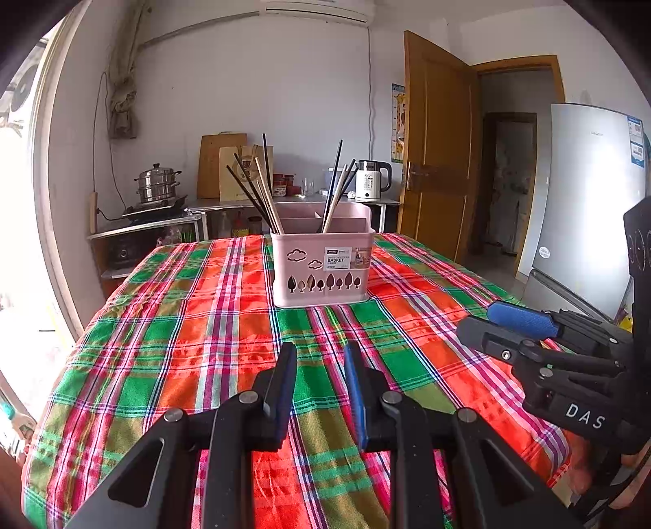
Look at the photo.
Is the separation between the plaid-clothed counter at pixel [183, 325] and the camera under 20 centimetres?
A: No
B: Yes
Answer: A
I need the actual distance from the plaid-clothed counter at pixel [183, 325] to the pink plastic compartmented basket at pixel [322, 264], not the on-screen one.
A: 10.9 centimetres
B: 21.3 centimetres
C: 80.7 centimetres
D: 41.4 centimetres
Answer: B
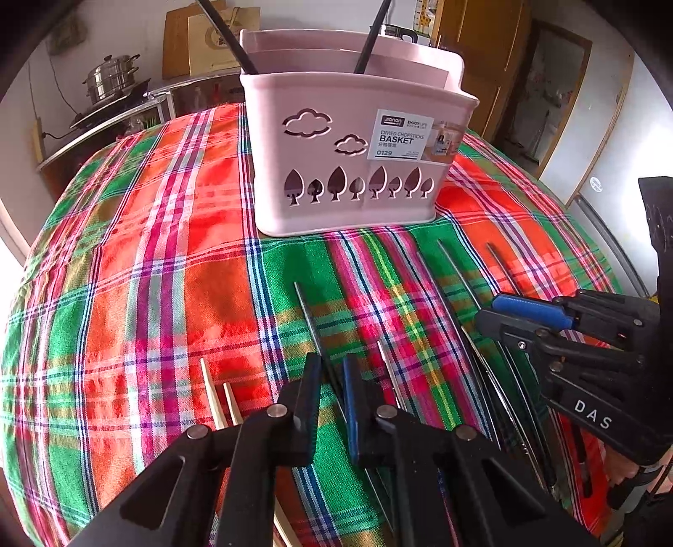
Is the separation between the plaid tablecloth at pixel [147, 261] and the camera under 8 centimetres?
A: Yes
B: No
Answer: B
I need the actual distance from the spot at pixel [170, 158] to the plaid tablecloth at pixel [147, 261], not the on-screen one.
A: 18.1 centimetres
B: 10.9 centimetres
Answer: A
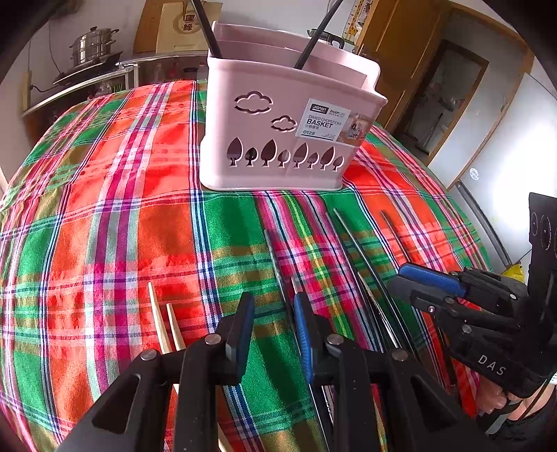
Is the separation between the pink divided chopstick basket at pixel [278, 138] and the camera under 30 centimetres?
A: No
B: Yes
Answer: B
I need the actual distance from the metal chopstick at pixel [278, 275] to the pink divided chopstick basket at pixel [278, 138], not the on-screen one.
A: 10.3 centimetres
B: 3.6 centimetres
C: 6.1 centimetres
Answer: A
